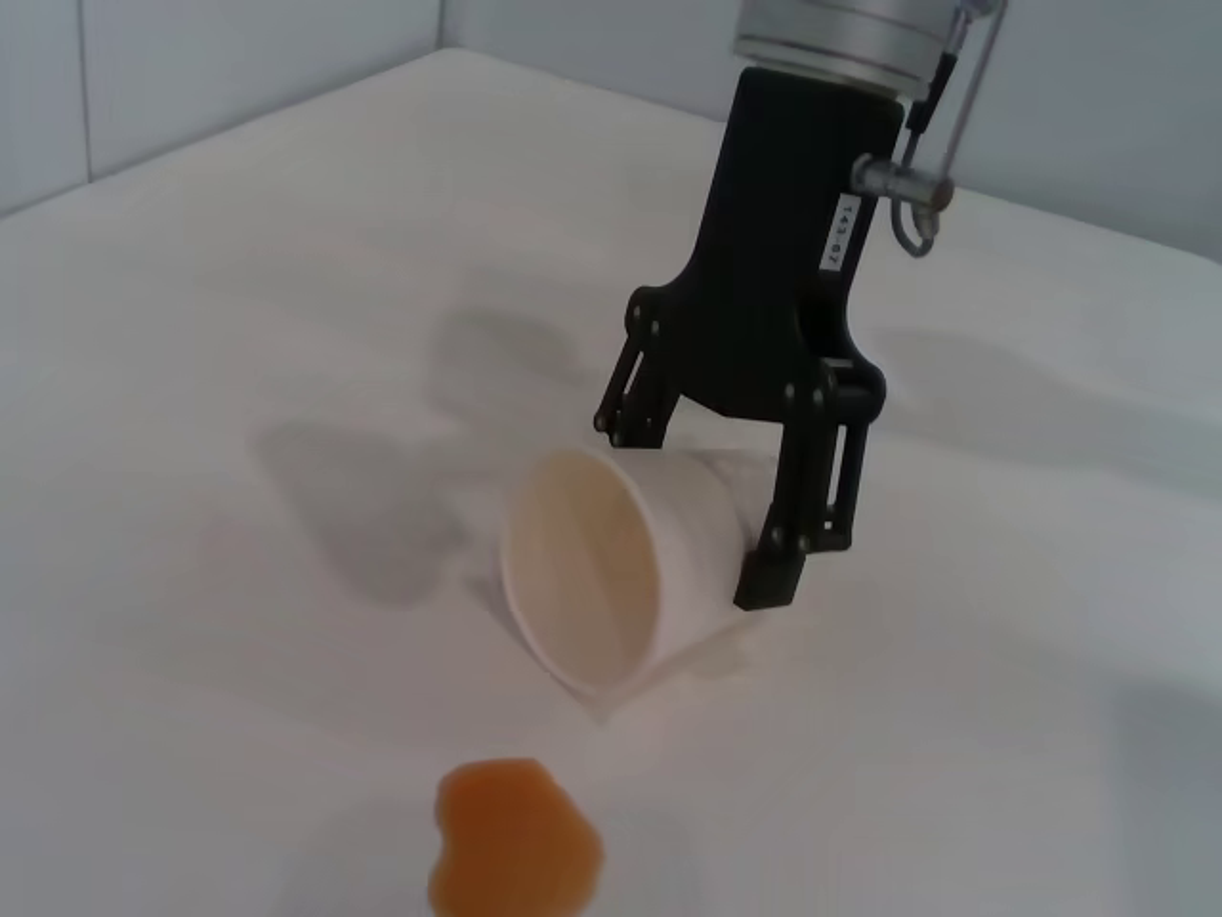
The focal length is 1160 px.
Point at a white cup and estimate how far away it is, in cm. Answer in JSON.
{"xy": [613, 574], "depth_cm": 35.8}
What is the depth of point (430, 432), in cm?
45.6
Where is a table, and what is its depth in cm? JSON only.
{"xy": [230, 633], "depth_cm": 34.9}
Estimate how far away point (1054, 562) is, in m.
0.461
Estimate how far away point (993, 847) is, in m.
0.334
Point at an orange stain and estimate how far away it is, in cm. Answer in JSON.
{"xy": [510, 841], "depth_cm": 30.5}
